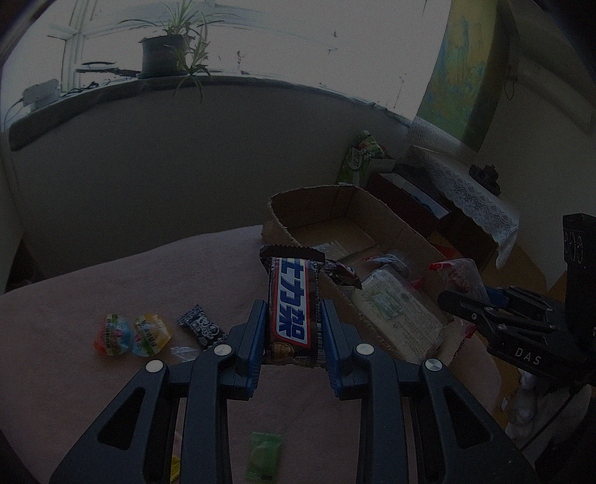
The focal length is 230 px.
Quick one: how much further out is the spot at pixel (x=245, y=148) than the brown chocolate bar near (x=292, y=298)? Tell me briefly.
Depth difference is 50.4 cm.

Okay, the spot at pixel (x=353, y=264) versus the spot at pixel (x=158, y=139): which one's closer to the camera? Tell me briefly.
It's the spot at pixel (x=353, y=264).

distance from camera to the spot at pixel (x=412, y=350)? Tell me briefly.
16.9 cm from the camera.

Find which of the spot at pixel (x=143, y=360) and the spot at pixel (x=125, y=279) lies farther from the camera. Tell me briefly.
The spot at pixel (x=125, y=279), by depth.

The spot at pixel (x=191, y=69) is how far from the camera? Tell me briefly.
I'd estimate 29.8 cm.

